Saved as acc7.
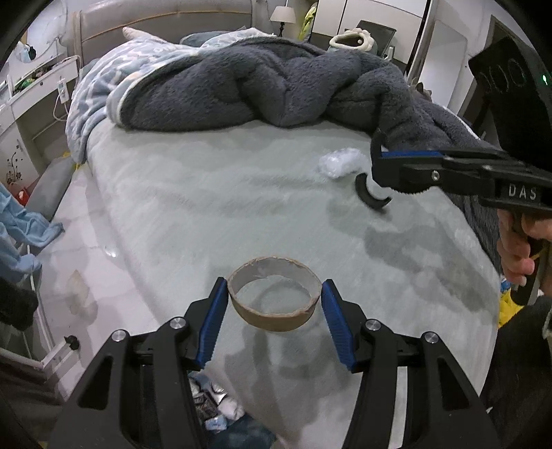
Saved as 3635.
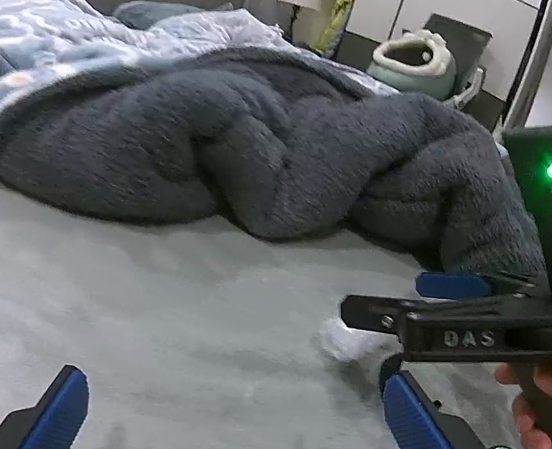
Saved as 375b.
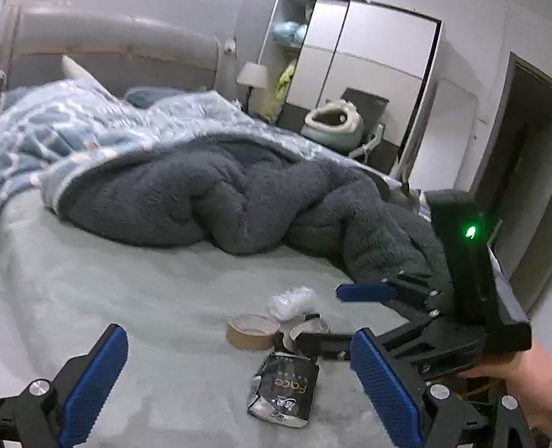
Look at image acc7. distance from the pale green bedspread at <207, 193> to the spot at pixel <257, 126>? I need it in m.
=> 0.17
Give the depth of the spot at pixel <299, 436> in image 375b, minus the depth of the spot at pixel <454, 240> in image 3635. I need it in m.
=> -0.16
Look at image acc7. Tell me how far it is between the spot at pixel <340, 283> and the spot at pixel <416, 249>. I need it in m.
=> 0.11
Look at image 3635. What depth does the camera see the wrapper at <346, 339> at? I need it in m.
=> 0.24
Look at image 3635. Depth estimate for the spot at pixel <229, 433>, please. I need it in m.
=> 0.19
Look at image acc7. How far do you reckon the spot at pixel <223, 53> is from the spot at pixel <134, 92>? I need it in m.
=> 0.16
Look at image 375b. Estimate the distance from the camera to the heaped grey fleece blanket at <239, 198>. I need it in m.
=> 0.47
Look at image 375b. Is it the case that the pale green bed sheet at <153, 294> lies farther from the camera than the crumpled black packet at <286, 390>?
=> Yes
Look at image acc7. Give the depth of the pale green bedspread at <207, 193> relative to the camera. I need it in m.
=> 0.22
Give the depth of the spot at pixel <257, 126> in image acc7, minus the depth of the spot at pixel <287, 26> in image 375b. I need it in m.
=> -1.96
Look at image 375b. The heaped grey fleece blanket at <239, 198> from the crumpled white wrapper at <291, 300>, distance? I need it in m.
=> 0.20
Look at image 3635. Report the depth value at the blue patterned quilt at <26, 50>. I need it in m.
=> 0.44
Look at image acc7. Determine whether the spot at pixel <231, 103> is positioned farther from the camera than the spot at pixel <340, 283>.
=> Yes
